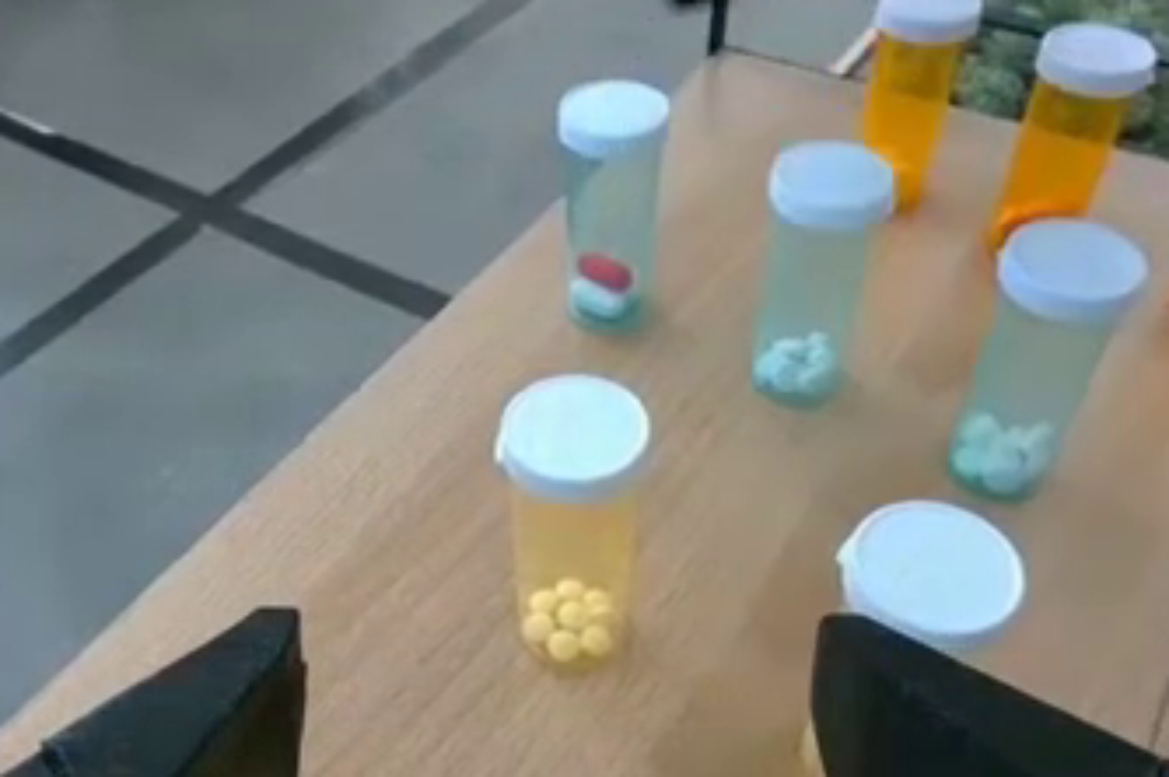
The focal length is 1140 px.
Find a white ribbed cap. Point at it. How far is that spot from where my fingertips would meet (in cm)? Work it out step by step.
Where the fingertips would meet: at (585, 670), depth ≈ 11.0 cm
White ribbed cap: at (1097, 57), depth ≈ 28.1 cm
Forward = object depth - fingertip depth = 28.1 - 11.0 = 17.1 cm
Right of the fingertips ≈ 14.4 cm
Down from the fingertips ≈ -12.3 cm
Straight-line distance = √(forward² + right² + down²) = √(17.1² + 14.4² + (-12.3)²) = 25.5 cm
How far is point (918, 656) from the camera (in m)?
0.095
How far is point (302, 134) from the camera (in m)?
2.235
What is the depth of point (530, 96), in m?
2.300
